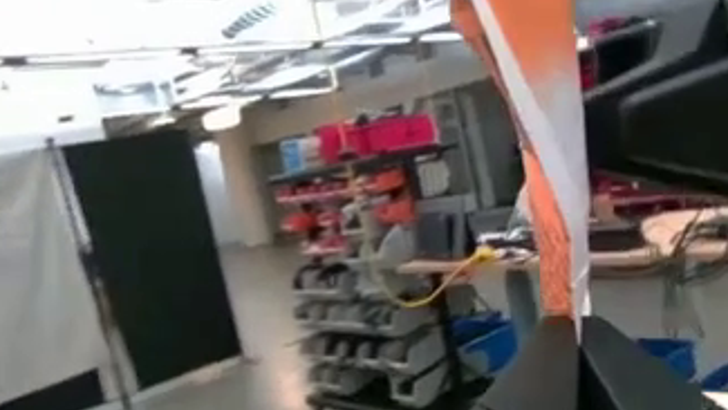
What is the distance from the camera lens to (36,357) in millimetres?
4495

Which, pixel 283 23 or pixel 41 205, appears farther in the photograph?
pixel 283 23

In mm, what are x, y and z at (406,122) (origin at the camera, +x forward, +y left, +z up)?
(3106, -190, 349)

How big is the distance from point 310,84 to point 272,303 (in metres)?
1.627

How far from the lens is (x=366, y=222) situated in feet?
9.940

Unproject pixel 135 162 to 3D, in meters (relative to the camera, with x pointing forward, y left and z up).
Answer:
(4.881, 1.381, 0.259)

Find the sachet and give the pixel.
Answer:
(523, 66)

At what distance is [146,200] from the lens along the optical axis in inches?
192.09

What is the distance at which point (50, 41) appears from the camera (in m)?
4.918

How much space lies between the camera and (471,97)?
5379mm

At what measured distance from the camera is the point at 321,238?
11.360ft

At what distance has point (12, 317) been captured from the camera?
4.443m

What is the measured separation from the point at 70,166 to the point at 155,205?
1.708 feet

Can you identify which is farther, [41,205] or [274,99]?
[274,99]

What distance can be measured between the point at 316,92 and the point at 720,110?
5.412 meters

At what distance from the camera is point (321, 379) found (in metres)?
3.658

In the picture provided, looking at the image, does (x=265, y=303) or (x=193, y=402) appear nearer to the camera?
(x=193, y=402)

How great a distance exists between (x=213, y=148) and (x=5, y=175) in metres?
1.296
